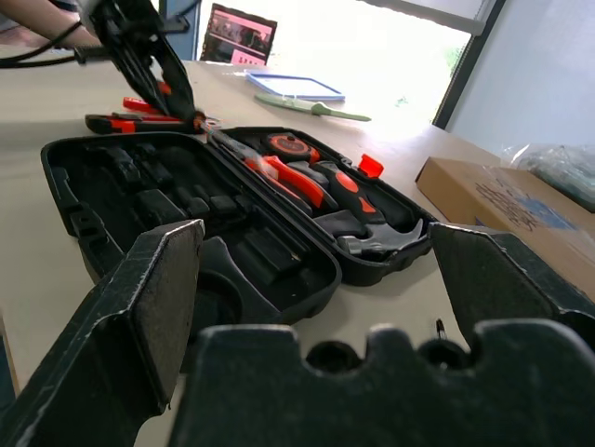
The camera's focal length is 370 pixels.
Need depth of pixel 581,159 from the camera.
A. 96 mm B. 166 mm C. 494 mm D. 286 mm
C
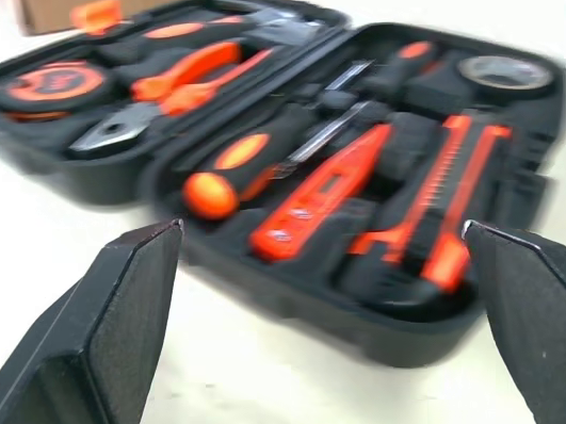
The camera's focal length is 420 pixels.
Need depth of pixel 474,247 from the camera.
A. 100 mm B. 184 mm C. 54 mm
A
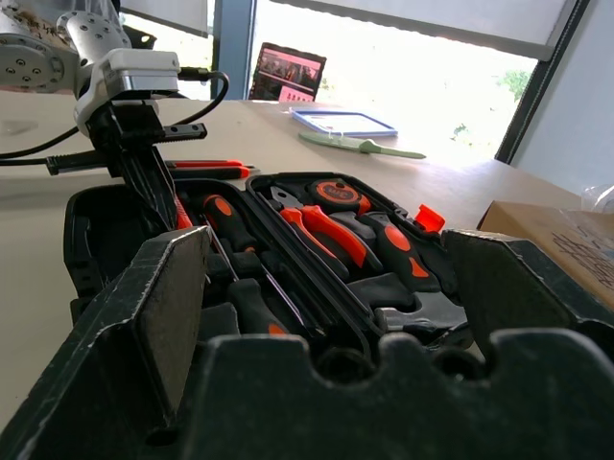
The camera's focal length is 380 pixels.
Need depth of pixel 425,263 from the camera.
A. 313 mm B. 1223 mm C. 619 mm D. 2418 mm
A
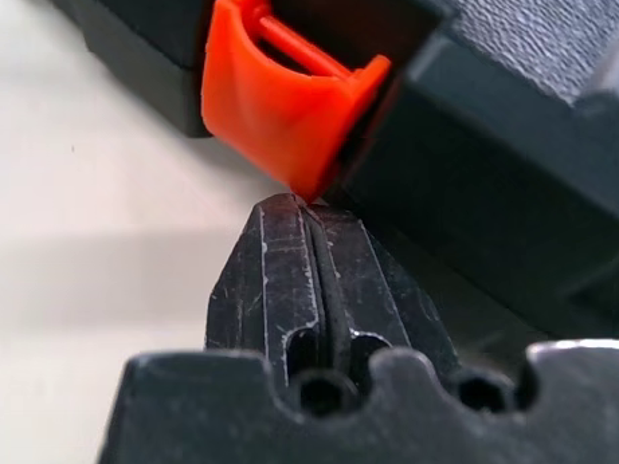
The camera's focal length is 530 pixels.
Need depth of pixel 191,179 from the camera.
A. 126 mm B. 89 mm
A
